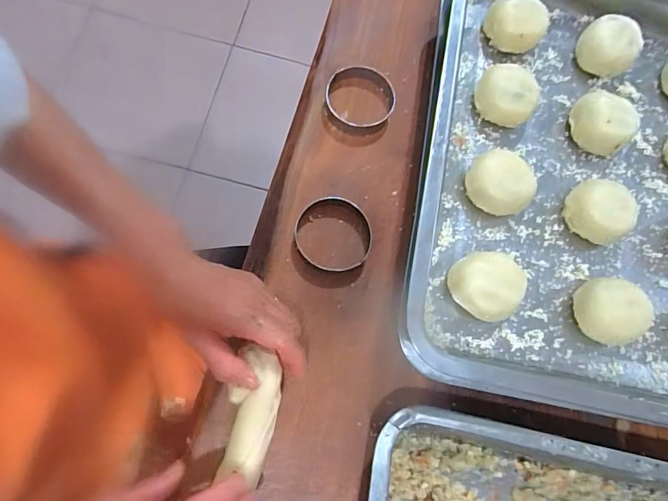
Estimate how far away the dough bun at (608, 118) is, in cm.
38.0
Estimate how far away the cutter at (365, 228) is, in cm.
37.2
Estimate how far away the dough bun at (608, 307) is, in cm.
33.4
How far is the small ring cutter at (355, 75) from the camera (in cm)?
41.2
